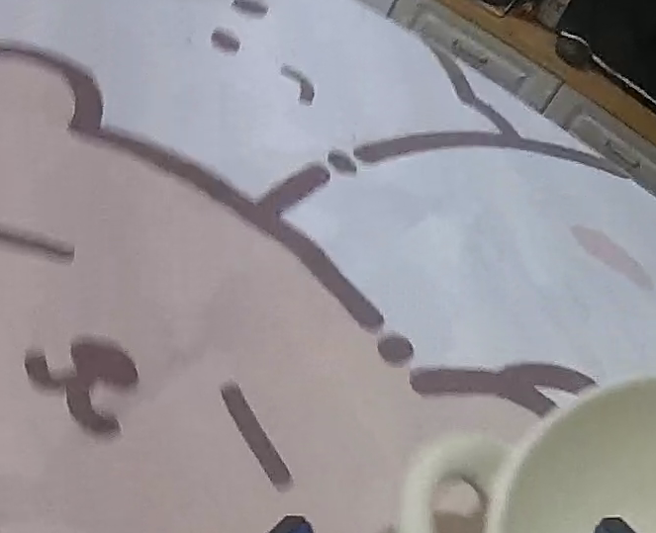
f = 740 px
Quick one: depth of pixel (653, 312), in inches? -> 12.7 inches, roughly.
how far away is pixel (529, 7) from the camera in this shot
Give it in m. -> Depth: 1.918 meters.
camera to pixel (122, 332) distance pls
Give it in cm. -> Pixel (122, 332) sits about 22.1 centimeters away.
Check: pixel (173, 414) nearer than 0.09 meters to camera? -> no
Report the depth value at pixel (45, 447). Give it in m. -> About 0.187 meters.
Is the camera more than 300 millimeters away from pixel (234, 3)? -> yes
